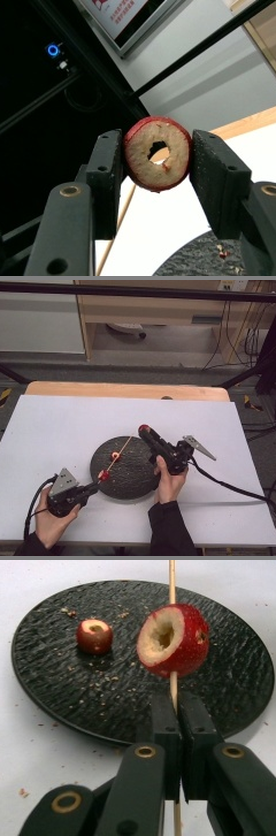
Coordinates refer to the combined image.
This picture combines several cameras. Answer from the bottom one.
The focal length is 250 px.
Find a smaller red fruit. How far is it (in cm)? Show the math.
Location: (94, 635)
Opposite edges: (76, 636), (112, 636)
Span in pixels = 112 - 76 = 36 px
True span ≈ 2.8 cm
Depth = focal length × true span / span in pixels = 250 × 2.8 / 36 = 19.4 cm
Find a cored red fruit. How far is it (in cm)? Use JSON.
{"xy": [174, 640], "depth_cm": 8.7}
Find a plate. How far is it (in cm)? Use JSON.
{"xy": [224, 675], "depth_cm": 20.4}
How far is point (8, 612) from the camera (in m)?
0.245
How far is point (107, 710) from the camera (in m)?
0.162
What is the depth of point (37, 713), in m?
0.172
